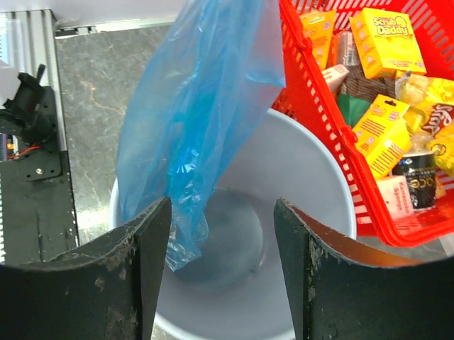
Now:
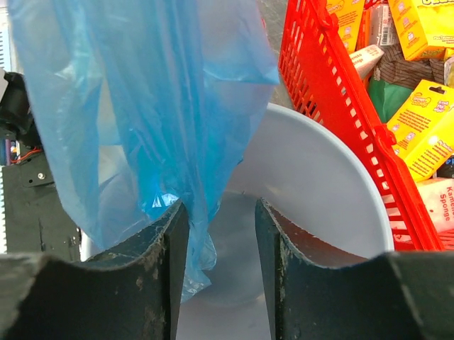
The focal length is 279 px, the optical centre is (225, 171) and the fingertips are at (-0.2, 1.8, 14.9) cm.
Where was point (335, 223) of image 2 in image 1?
[311, 207]
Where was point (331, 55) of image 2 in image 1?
[307, 70]
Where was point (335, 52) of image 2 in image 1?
[310, 68]
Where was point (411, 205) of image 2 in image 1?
[372, 195]
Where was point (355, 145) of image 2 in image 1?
[327, 145]
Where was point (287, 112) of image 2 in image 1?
[279, 116]
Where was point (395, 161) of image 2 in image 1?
[357, 156]
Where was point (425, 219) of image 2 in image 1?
[383, 208]
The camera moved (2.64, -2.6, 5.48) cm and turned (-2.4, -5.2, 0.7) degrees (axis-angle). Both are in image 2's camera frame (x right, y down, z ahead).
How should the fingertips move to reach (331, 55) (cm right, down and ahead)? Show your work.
Same point in image 1: (307, 70)
Lens distortion: small
Corrected for the turn = (307, 70) rotated by (2.4, 5.2, -0.7) degrees = (336, 52)
Shift in x = 336 - 331 = 5 px, too small to triangulate
Depth by eye: about 32.9 cm
Right of the camera: about 12.6 cm
Down from the camera: about -13.8 cm
From the fingertips = (right, down, depth) - fingertips = (12.6, -13.8, 32.9) - (-0.2, 1.8, 14.9) = (12.8, -15.6, 18.0) cm
Between the fingers? no
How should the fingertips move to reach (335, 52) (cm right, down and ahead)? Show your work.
Same point in image 1: (310, 68)
Lens distortion: small
Corrected for the turn = (310, 68) rotated by (2.4, 5.2, -0.7) degrees = (339, 50)
Shift in x = 339 - 335 = 4 px, too small to triangulate
Depth by eye: about 31.8 cm
Right of the camera: about 12.7 cm
Down from the camera: about -13.6 cm
From the fingertips = (right, down, depth) - fingertips = (12.7, -13.6, 31.8) - (-0.2, 1.8, 14.9) = (12.9, -15.4, 16.9) cm
Between the fingers? no
